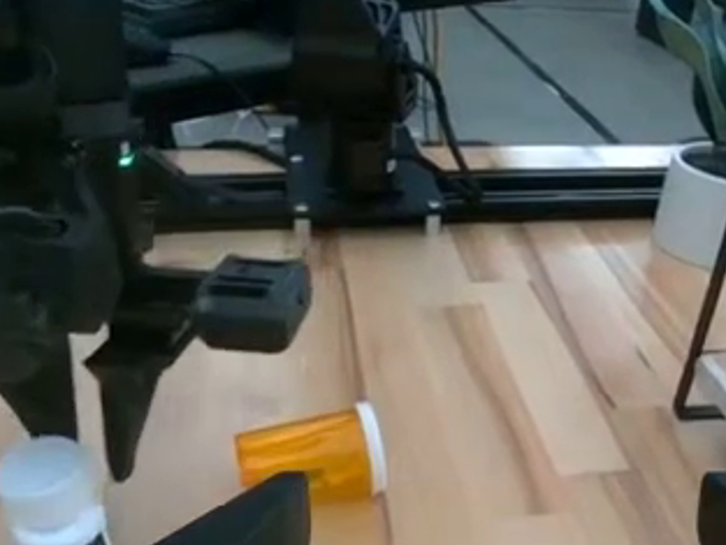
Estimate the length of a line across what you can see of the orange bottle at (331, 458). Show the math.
True span ≈ 6.9 cm
Opposite edges: (242, 483), (383, 445)
Span in the image = sqrt((383 - 242)^2 + (483 - 445)^2) = 146 px
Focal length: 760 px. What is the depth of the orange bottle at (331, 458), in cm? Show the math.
Distance from the camera = focal length * true span / span in the image = 760 * 6.9 / 146 = 35.9 cm
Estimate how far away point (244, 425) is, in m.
0.42
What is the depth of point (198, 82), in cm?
74.5
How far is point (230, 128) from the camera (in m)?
0.80
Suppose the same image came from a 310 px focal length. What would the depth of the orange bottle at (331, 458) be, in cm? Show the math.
Distance from the camera = focal length * true span / span in the image = 310 * 6.9 / 146 = 14.7 cm
